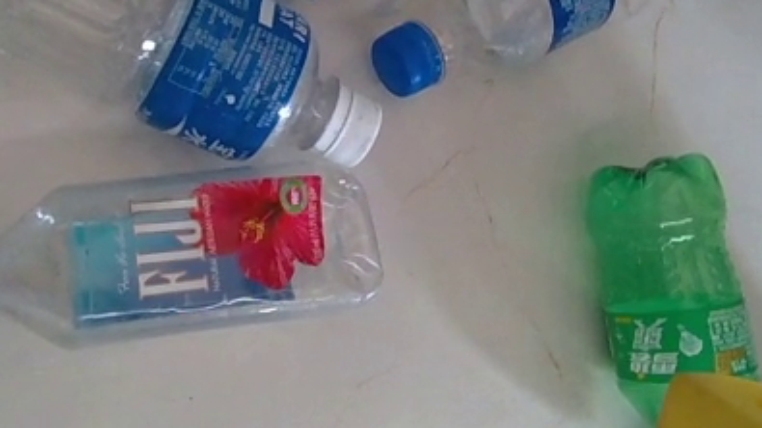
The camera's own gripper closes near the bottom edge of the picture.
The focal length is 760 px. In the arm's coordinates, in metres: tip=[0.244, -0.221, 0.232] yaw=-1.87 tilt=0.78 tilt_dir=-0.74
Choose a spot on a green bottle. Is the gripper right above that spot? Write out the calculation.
Green bottle: at (668, 284)
Where the gripper would land: (85, 355)
Gap right in the picture ≈ 0.244 m
Gap up in the picture ≈ 0.026 m
Picture right, in the arm's axes = (cos(yaw), sin(yaw)) = (cos(-1.87), sin(-1.87)) = (-0.295, -0.956)
Picture up, in the arm's axes = (-sin(yaw), cos(yaw)) = (0.956, -0.295)
Move = gap right · picture right + gap up · picture up = 0.244 · (-0.295, -0.956) + 0.026 · (0.956, -0.295) = (-0.047, -0.241) m
New position = tip + move = (0.244, -0.221) + (-0.047, -0.241) = (0.197, -0.462) m
Length of the move = √((-0.047)² + (-0.241)²) = 0.246 m
Lined up (within 0.02 m)? 0.246 ≥ 0.02, so no
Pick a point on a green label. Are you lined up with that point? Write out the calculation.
Green label: at (654, 346)
Where the gripper would land: (85, 355)
Gap right in the picture ≈ 0.242 m
Gap up in the picture ≈ -0.001 m
Picture right, in the arm's axes = (cos(yaw), sin(yaw)) = (cos(-1.87), sin(-1.87)) = (-0.295, -0.956)
Picture up, in the arm's axes = (-sin(yaw), cos(yaw)) = (0.956, -0.295)
Move = gap right · picture right + gap up · picture up = 0.242 · (-0.295, -0.956) + (-0.001) · (0.956, -0.295) = (-0.072, -0.231) m
New position = tip + move = (0.244, -0.221) + (-0.072, -0.231) = (0.172, -0.452) m
Length of the move = √((-0.072)² + (-0.231)²) = 0.242 m
Lined up (within 0.02 m)? 0.242 ≥ 0.02, so no
